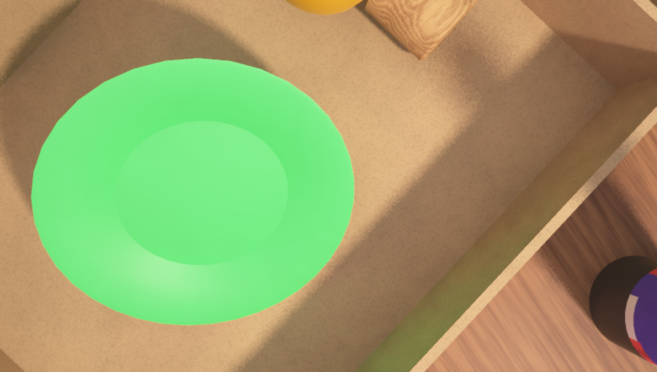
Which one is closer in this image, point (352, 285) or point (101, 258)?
point (101, 258)

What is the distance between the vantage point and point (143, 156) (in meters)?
0.266

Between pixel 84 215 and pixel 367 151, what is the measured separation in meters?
0.168

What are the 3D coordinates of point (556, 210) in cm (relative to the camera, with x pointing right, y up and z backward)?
(11.5, -1.2, -25.6)

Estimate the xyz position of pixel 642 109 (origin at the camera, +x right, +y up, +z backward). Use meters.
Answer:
(0.164, 0.040, -0.265)

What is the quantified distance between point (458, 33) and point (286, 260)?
0.181 meters

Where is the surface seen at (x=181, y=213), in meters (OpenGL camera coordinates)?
(-0.083, -0.016, -0.289)

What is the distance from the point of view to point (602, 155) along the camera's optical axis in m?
0.262

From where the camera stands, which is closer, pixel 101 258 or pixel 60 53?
pixel 101 258

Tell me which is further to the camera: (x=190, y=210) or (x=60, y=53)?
(x=60, y=53)

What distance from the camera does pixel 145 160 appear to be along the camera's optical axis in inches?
10.52

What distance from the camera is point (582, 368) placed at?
326 mm

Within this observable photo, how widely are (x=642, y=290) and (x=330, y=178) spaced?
18.2cm

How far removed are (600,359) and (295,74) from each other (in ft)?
0.878

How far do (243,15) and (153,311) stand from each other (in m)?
0.192

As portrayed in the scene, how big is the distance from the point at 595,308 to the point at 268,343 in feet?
0.679

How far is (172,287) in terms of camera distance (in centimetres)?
30.5

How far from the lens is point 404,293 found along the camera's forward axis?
0.324 metres

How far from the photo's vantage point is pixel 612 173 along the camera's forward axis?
327 millimetres

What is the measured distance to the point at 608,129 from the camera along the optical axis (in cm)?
28.4

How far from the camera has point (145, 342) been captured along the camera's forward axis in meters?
0.323
